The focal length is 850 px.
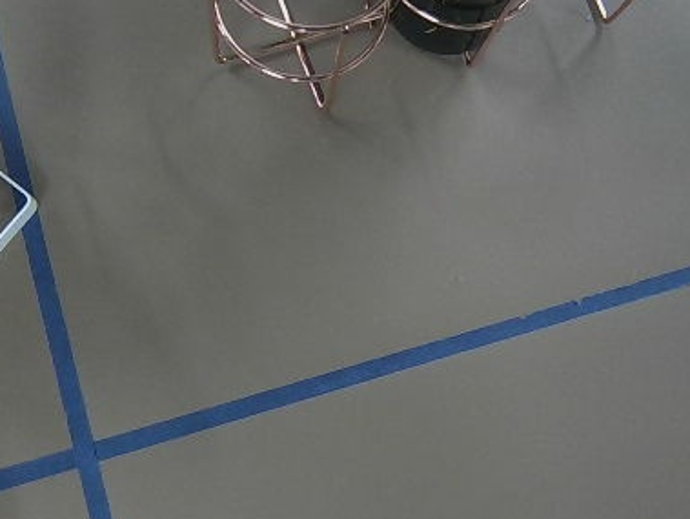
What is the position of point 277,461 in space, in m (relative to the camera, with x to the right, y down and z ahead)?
(-0.034, 0.102, 0.431)

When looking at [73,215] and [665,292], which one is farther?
[665,292]

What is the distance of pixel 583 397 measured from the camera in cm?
45.3

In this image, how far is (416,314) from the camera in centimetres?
45.0

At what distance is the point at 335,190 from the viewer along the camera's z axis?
0.454 meters

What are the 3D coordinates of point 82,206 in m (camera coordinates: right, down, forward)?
(-0.134, -0.027, 0.439)

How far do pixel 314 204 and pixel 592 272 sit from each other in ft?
0.517

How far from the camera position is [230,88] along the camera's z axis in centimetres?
45.6

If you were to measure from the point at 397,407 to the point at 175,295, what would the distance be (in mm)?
128

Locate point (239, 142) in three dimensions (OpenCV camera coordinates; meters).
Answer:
(-0.056, -0.062, 0.452)

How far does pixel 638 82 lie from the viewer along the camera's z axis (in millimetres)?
483

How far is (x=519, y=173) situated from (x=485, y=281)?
0.064 m

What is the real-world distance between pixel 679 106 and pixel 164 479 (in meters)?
0.350

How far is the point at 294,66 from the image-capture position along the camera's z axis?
46.1 centimetres

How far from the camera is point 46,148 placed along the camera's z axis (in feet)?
1.447

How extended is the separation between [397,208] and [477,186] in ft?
0.154

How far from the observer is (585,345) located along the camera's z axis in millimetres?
457

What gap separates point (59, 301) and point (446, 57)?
24.5cm

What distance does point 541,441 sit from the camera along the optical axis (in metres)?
0.447
